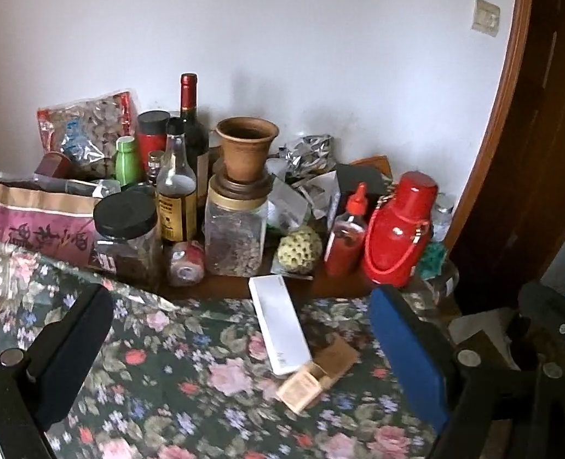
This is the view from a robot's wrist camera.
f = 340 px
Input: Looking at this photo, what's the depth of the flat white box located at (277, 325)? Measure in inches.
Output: Approximately 17.8 inches
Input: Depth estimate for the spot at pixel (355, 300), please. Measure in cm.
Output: Approximately 52.1 centimetres
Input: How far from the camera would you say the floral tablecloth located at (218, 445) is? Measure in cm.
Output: Approximately 32.7 centimetres
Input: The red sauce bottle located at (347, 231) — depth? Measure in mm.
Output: Approximately 531 millimetres
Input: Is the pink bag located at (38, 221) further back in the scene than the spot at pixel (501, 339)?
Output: No
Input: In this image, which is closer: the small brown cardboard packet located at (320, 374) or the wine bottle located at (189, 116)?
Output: The small brown cardboard packet
